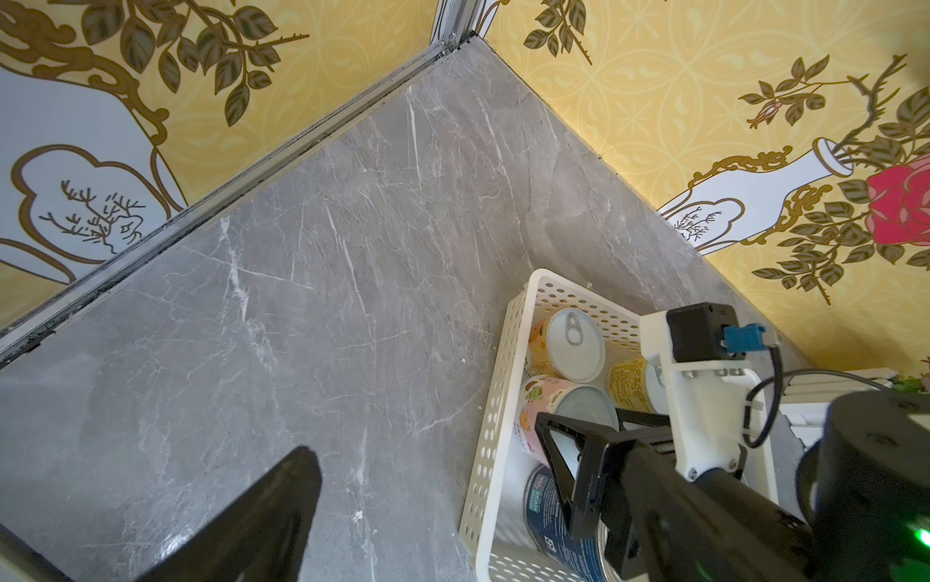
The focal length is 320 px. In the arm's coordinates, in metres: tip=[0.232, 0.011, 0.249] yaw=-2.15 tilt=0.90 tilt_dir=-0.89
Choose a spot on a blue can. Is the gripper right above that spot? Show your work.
Blue can: pixel (579, 556)
Where the gripper would land: (375, 434)
Offset right in the picture: about 0.157 m
Offset up in the picture: about -0.084 m
Picture right, in the arm's axes = (cos(yaw), sin(yaw)) = (cos(-2.15), sin(-2.15)) = (-0.547, -0.837)
Picture up, in the arm's axes = (-sin(yaw), cos(yaw)) = (0.837, -0.547)
Move = offset right * picture right + offset up * picture up = 0.157 * (-0.547, -0.837) + (-0.084) * (0.837, -0.547) = (-0.156, -0.085) m
New position = tip + move = (0.232, 0.011) + (-0.156, -0.085) = (0.076, -0.074) m
Distance to move = sqrt((-0.156)^2 + (-0.085)^2) = 0.178 m
Lined up (within 0.02 m)? 0.178 >= 0.02, so no
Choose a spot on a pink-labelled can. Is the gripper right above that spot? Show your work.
Pink-labelled can: pixel (560, 396)
Where the gripper would land: (375, 434)
Offset right in the picture: about 0.153 m
Offset up in the picture: about 0.029 m
Picture right, in the arm's axes = (cos(yaw), sin(yaw)) = (cos(-2.15), sin(-2.15)) = (-0.547, -0.837)
Picture up, in the arm's axes = (-sin(yaw), cos(yaw)) = (0.837, -0.547)
Move = offset right * picture right + offset up * picture up = 0.153 * (-0.547, -0.837) + 0.029 * (0.837, -0.547) = (-0.059, -0.144) m
New position = tip + move = (0.232, 0.011) + (-0.059, -0.144) = (0.173, -0.133) m
Distance to move = sqrt((-0.059)^2 + (-0.144)^2) = 0.156 m
Lined up (within 0.02 m)? 0.156 >= 0.02, so no
